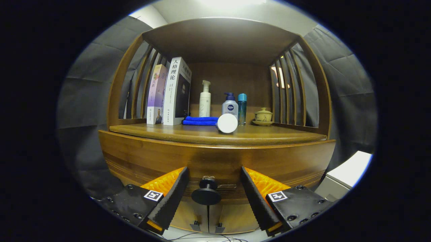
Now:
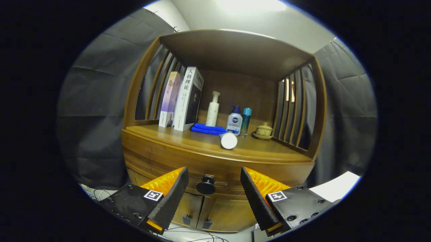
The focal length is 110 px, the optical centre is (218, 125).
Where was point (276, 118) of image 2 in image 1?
[273, 102]
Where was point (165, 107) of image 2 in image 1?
[152, 101]
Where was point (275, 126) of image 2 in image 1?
[275, 110]
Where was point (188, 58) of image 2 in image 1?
[172, 52]
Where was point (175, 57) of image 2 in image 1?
[160, 52]
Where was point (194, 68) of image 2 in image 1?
[179, 58]
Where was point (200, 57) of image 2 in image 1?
[185, 49]
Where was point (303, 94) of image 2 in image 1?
[299, 74]
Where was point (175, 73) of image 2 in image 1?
[160, 66]
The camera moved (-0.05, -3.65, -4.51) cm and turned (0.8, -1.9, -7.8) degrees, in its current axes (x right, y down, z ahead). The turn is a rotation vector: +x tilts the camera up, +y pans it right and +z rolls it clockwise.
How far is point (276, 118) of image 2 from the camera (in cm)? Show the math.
In image 1: (273, 102)
Lens distortion: too large to triangulate
Estimated depth ≈ 52.3 cm
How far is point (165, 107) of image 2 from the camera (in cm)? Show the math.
In image 1: (152, 101)
Lens distortion: too large to triangulate
Estimated depth ≈ 35.5 cm
